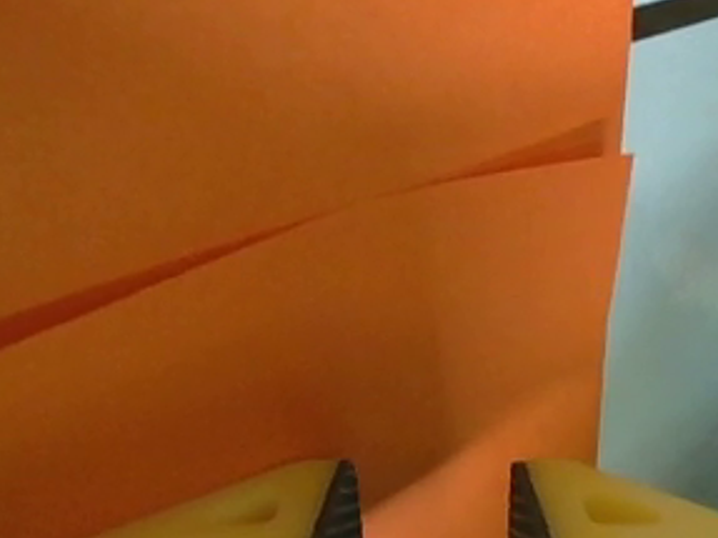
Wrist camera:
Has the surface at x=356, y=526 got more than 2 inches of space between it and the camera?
Yes

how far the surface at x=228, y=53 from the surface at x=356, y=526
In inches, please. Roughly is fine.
About 2 inches, straight-line.

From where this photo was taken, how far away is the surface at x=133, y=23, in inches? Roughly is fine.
Estimated at 3 inches.

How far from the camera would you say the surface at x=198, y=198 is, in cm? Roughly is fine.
The depth is 8 centimetres.

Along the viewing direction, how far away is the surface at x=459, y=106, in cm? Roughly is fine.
The camera is 9 centimetres from the surface at x=459, y=106.

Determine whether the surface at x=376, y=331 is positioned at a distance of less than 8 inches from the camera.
Yes

